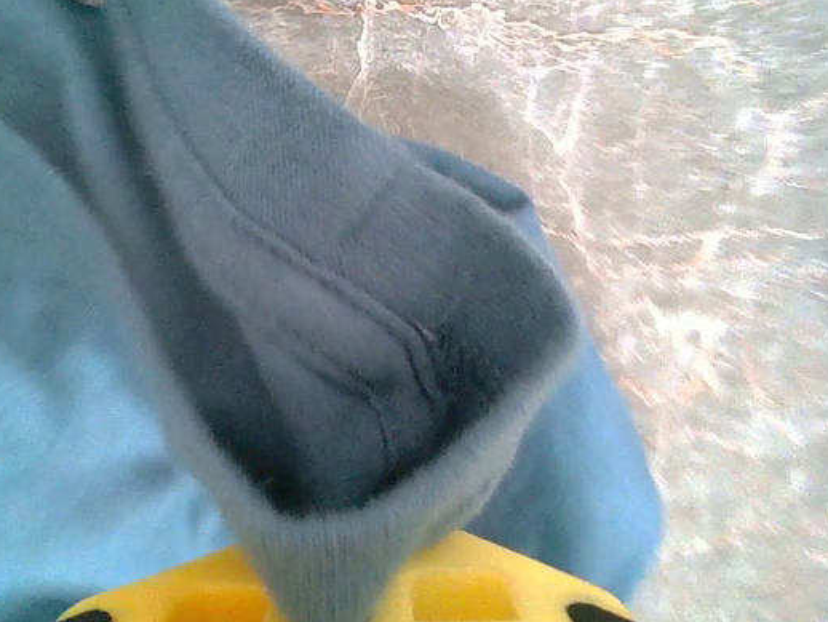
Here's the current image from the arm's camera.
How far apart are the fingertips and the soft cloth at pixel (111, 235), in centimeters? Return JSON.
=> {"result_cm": 10.1}
